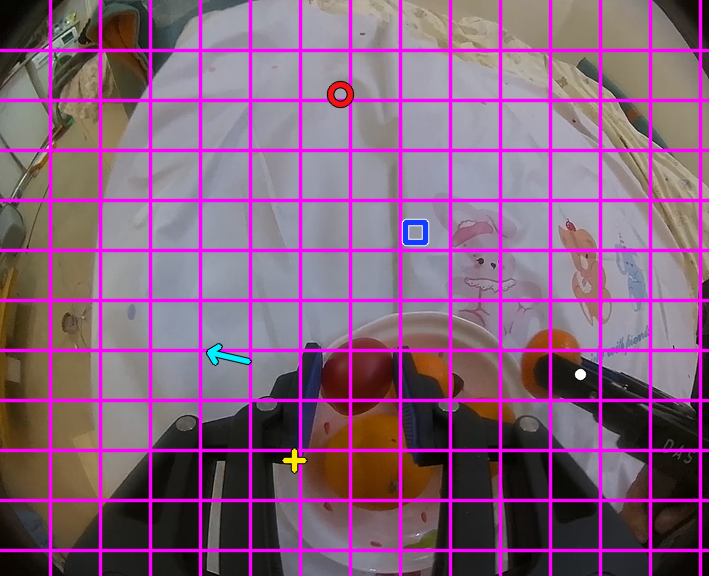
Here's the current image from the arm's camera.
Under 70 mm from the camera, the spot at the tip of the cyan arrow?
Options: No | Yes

No

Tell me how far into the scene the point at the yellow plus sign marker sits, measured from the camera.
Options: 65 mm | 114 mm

65 mm

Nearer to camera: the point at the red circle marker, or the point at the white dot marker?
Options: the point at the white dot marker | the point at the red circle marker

the point at the white dot marker

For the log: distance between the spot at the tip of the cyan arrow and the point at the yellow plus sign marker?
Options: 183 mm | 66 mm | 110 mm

110 mm

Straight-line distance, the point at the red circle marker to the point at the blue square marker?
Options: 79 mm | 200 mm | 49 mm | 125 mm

200 mm

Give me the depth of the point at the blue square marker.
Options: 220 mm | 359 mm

220 mm

